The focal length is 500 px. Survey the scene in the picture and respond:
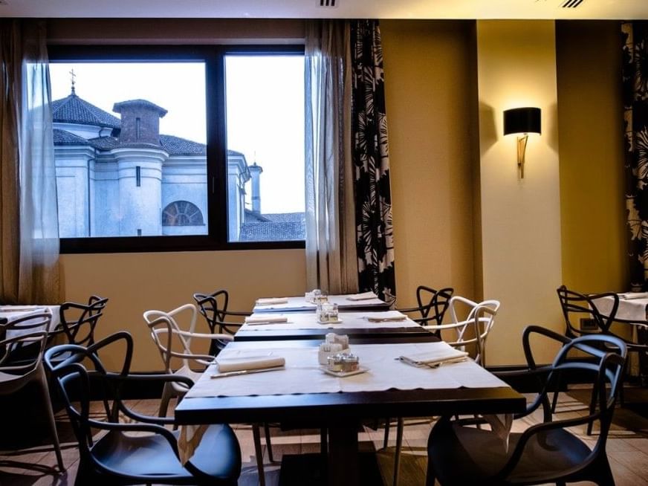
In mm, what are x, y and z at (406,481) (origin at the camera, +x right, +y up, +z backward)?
(387, -1114, -2350)

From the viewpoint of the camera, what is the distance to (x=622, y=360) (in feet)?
4.81

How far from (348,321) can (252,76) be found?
2.56m

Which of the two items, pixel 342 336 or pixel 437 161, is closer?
pixel 342 336

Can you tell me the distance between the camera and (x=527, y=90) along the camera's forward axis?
389 cm

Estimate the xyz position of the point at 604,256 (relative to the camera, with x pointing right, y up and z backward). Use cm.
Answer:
(234, -11, -419)

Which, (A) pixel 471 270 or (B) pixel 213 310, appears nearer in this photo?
(B) pixel 213 310

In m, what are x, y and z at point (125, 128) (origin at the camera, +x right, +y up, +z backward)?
(-1.63, 0.94, -4.12)

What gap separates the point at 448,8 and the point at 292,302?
91.4 inches

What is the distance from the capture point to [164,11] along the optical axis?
354 cm

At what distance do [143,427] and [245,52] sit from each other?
3453mm

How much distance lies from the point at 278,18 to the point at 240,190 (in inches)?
53.7

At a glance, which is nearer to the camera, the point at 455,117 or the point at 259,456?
the point at 259,456

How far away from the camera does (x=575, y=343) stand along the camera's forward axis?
5.63ft

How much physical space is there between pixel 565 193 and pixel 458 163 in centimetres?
94

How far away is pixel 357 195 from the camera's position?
156 inches

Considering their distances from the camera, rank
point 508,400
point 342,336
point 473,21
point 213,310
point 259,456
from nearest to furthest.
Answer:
point 508,400 < point 342,336 < point 259,456 < point 213,310 < point 473,21

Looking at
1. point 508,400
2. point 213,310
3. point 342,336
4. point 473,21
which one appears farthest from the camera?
point 473,21

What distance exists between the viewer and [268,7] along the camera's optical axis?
3482 mm

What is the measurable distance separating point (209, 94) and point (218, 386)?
10.6 feet

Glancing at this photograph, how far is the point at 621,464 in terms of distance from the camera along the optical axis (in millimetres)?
2459

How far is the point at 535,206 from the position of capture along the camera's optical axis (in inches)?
153

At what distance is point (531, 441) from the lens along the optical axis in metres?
1.64
